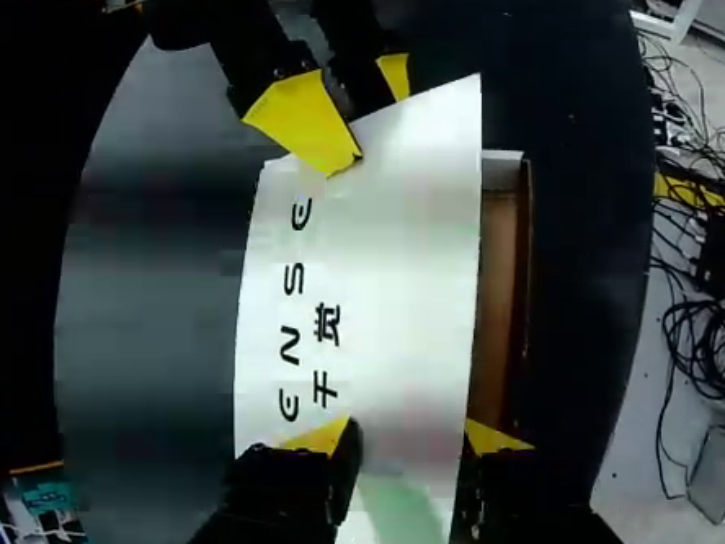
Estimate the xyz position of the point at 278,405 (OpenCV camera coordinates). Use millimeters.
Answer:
(-40, 60, 147)

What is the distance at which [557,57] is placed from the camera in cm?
17.2

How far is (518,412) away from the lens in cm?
15.5

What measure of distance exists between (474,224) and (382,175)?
0.128 feet

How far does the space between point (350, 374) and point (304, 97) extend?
0.094 metres

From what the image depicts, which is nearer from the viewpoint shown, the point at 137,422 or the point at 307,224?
the point at 307,224

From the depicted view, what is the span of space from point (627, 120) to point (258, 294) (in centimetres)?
23.8

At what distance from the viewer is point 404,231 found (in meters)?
0.105

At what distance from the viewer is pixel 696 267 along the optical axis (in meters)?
0.573

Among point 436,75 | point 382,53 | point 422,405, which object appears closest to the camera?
point 422,405

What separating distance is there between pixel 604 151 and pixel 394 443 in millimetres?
190

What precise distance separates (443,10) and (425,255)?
232 millimetres

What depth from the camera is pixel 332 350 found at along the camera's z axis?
0.407 ft

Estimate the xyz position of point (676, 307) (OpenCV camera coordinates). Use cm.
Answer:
(77.7, 7.7, 59.1)

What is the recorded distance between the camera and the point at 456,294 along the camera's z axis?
0.297ft

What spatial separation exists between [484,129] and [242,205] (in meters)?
0.172

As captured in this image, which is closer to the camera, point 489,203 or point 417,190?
point 417,190

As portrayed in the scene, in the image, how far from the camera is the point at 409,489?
3.70 inches

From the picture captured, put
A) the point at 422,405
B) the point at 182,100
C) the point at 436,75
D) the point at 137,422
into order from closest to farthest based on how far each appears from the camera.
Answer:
the point at 422,405
the point at 436,75
the point at 137,422
the point at 182,100

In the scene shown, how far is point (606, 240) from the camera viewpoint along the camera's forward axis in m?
0.150

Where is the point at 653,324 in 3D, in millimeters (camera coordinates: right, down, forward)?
(711, 119, 619)

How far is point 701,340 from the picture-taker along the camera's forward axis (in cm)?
53.8

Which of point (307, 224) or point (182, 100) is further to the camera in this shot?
point (182, 100)
